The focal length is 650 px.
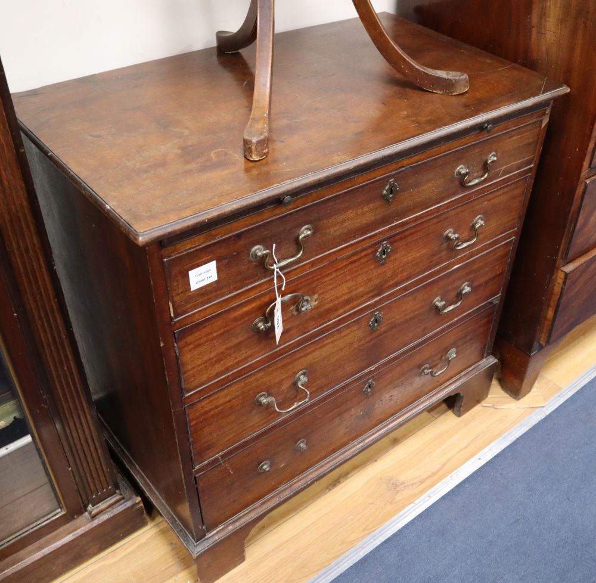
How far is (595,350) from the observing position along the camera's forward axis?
2.03 metres

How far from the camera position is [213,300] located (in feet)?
3.35

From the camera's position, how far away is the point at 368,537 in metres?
1.53

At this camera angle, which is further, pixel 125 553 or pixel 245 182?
pixel 125 553

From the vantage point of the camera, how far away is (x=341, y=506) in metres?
1.60

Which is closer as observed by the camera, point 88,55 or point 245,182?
point 245,182

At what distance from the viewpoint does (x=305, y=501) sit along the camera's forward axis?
5.31ft

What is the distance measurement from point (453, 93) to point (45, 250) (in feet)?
2.59

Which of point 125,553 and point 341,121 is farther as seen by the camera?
point 125,553

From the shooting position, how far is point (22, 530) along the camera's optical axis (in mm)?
1353

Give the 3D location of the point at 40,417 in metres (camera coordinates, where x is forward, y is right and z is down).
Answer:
(1.24, -0.49, 0.24)

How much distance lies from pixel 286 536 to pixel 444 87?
1050 mm

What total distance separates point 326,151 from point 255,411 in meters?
0.51

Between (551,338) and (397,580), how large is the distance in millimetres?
735

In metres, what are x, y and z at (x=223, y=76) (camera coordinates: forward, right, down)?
(1.29, -0.15, -0.42)

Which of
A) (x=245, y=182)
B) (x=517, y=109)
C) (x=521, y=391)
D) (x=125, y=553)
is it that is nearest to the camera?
(x=245, y=182)

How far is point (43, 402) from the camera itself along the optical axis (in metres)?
1.23

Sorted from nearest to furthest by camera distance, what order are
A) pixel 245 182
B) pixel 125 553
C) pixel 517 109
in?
pixel 245 182 → pixel 517 109 → pixel 125 553

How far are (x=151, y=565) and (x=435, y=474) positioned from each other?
28.5 inches

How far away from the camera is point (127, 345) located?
1164 mm

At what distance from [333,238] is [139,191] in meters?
0.34

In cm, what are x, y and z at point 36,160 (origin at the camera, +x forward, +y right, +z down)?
(118, -47, -24)

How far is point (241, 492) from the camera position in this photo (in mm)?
1349
